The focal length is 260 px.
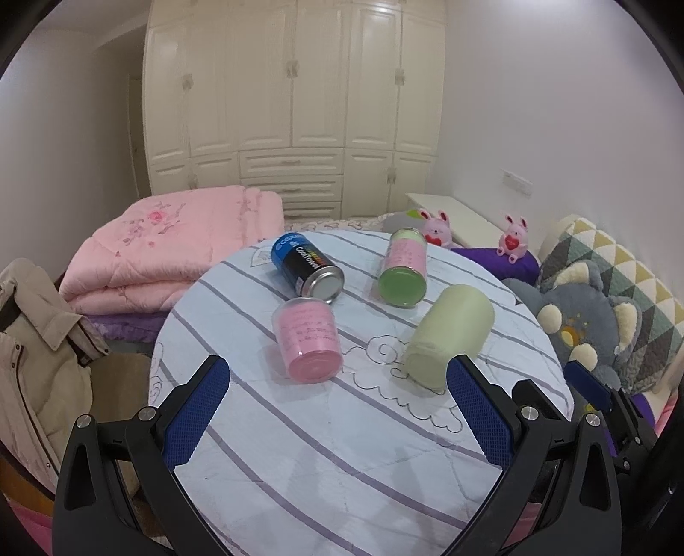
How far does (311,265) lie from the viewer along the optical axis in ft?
1.054

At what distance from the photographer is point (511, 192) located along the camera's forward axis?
116.4 centimetres

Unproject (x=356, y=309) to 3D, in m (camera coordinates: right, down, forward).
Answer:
(0.027, 0.036, 0.346)

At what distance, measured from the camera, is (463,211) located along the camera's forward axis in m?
1.503

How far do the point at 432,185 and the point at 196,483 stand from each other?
7.546 feet

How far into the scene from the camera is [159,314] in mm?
779

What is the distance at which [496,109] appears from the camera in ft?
3.617

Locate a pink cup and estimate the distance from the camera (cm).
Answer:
(308, 338), 23.2 cm

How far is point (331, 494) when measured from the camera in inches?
6.08

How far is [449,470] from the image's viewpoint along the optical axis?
168 mm

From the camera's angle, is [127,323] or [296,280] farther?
[127,323]

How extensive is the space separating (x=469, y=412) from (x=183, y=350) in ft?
0.964

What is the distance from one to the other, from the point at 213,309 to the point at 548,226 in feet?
4.459

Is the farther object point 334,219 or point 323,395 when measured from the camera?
point 334,219

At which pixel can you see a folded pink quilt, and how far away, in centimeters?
(172, 252), 75.0 centimeters

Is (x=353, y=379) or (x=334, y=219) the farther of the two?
(x=334, y=219)

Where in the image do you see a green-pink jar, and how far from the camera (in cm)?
[404,267], 32.2 cm

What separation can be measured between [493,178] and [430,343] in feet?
5.013

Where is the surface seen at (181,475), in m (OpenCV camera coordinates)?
(-0.130, 0.163, 0.147)

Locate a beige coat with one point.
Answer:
[39, 342]

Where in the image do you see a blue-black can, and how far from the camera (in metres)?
(306, 267), 0.323 metres

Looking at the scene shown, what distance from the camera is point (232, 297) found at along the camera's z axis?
1.155ft
